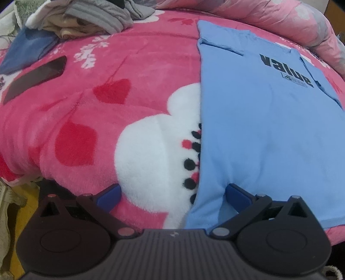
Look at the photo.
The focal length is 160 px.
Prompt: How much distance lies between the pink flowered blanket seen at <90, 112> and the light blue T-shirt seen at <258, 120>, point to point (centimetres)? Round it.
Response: 20 centimetres

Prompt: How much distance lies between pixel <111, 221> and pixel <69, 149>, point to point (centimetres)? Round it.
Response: 10 centimetres

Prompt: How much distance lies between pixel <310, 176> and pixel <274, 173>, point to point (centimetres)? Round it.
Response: 7 centimetres

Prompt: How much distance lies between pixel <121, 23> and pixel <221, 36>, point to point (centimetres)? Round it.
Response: 26 centimetres

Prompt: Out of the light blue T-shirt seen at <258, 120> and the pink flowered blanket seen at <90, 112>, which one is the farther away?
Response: The light blue T-shirt

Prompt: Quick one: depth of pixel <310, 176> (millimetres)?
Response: 151 millimetres

